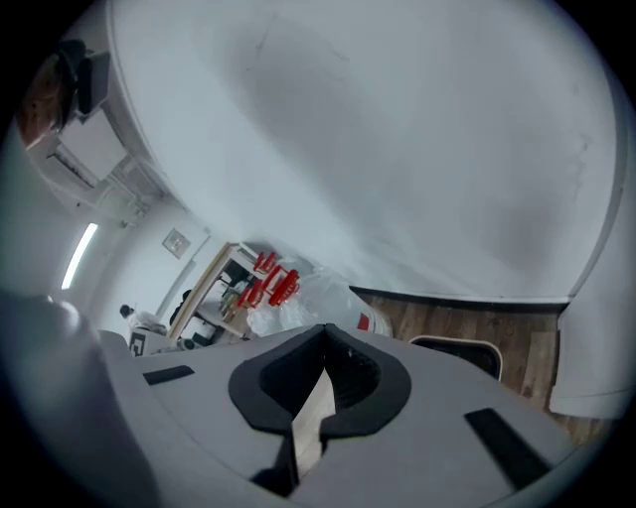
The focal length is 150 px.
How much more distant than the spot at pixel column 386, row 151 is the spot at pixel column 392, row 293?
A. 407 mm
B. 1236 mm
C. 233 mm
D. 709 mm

A.

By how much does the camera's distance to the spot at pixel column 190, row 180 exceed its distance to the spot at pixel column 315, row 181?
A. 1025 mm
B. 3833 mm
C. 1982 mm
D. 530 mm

D.

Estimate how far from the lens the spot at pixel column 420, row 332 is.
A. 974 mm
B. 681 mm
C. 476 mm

C.

